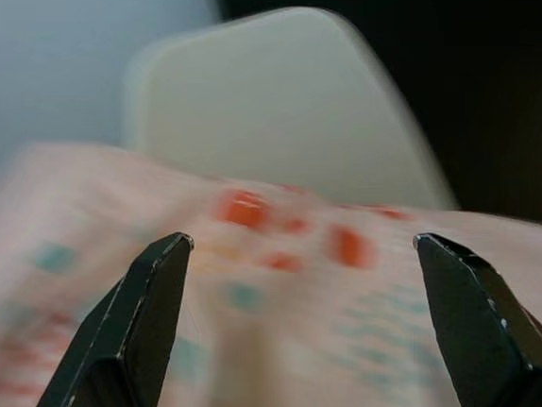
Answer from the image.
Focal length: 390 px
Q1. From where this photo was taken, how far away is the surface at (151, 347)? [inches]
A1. 3 in

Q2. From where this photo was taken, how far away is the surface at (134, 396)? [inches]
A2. 3 in

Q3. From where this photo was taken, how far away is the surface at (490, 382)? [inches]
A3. 3 in

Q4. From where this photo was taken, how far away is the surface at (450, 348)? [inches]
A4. 4 in

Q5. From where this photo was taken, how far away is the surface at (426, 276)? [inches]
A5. 4 in

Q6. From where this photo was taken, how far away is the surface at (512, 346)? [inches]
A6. 3 in

